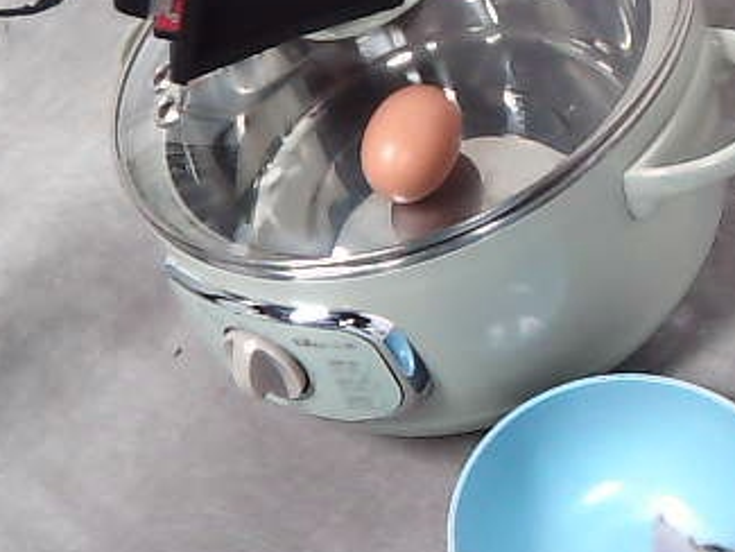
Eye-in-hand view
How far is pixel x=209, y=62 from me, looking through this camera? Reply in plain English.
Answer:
The distance from the camera to pixel x=209, y=62 is 37.9 cm.
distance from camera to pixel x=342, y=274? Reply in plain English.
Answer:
Judging by eye, pixel x=342, y=274 is 35.9 cm from the camera.
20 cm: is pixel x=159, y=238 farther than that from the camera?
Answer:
Yep.
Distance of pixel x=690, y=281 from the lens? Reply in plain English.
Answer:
The estimated depth of pixel x=690, y=281 from the camera is 43.3 cm.
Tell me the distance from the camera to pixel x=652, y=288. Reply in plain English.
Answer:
From where the picture was taken, pixel x=652, y=288 is about 40.7 cm away.
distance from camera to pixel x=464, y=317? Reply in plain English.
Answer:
Pixel x=464, y=317 sits 37.1 cm from the camera.
